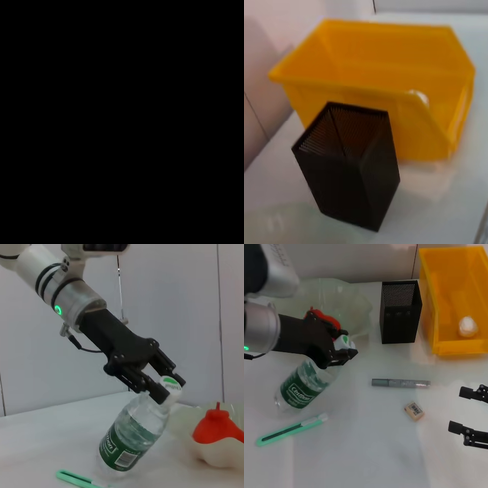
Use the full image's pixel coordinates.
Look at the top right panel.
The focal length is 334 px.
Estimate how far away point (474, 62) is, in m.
0.565
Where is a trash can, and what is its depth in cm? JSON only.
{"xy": [380, 74], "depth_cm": 48.6}
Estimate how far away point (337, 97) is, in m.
0.374
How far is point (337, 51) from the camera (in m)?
0.486
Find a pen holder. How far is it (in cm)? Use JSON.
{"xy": [349, 169], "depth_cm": 29.6}
